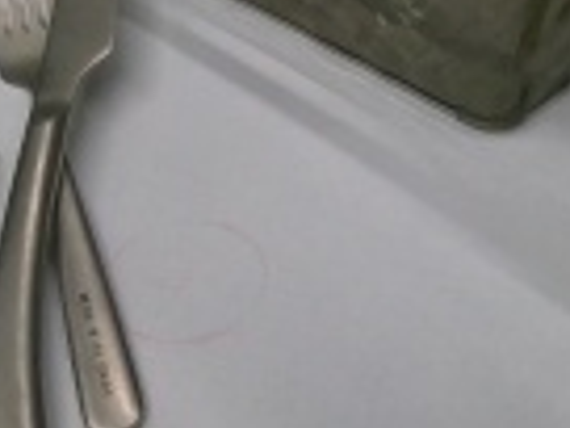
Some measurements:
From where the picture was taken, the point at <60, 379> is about 194 mm away.
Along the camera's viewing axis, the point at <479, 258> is 218 mm out.
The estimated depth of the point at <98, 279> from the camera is 211 mm.
